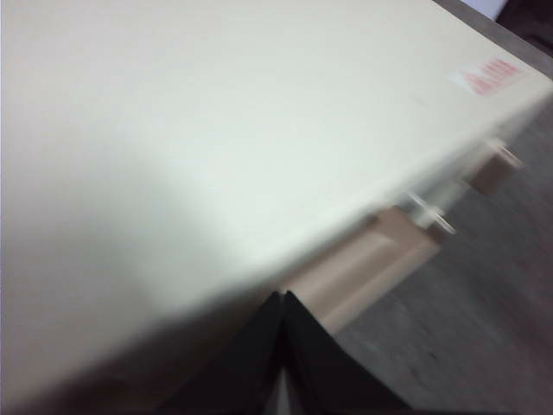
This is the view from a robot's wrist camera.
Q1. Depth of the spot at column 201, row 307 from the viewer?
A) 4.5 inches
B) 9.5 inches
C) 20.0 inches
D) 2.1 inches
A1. A

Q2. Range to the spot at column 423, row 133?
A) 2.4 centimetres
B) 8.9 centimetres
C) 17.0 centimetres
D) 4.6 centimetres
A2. C

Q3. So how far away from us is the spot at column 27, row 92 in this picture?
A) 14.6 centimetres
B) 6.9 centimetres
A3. A

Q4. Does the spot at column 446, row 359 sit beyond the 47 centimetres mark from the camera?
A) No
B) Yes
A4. A

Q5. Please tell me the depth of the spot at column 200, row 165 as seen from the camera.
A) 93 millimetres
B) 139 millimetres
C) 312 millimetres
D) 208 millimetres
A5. B

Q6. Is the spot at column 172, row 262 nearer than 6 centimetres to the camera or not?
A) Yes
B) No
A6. B

